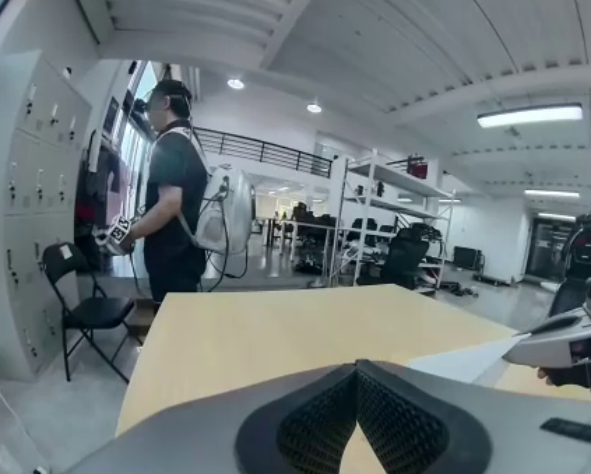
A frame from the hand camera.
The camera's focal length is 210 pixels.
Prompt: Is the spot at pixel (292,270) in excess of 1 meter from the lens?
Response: Yep

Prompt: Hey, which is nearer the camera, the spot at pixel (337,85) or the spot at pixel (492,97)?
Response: The spot at pixel (492,97)

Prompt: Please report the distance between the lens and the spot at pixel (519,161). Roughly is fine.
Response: Approximately 2.2 meters

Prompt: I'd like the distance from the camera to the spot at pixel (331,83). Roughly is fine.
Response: Approximately 2.4 meters

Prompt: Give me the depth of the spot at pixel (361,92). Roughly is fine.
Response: Approximately 2.4 meters

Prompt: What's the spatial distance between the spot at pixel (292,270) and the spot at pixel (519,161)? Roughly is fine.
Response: Approximately 4.2 meters

